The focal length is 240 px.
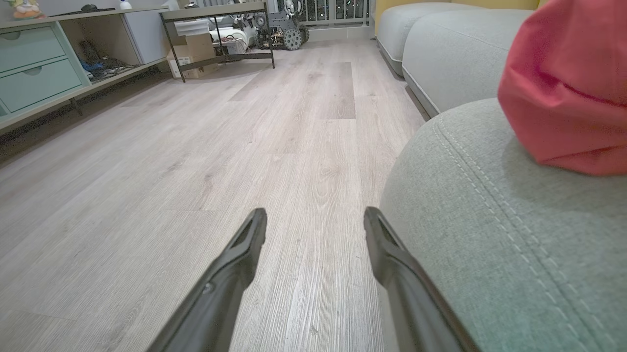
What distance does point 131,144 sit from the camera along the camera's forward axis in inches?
42.77

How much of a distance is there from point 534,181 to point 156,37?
2414 millimetres

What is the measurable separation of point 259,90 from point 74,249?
4.252 ft

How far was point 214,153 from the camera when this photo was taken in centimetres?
95.5

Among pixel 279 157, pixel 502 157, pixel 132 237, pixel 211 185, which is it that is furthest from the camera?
pixel 279 157

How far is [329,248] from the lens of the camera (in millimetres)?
553

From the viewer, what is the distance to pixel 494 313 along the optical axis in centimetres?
11.9

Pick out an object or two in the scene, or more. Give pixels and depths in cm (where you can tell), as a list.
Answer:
- red garment (568, 98): 10.8 cm
- low metal-framed table (217, 11)

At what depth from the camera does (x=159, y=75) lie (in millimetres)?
2268

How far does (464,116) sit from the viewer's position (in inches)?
9.69

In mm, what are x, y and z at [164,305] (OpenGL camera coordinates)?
(-288, -252, -468)

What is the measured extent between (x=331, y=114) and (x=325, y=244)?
77.9 cm

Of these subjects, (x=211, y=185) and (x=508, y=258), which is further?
(x=211, y=185)

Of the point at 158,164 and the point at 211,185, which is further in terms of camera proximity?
the point at 158,164

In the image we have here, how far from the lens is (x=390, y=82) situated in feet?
5.113

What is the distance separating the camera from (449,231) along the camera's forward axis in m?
0.168

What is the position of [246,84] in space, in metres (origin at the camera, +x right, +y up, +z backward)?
(-0.481, 0.666, -1.776)

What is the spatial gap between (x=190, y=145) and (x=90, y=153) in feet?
1.512
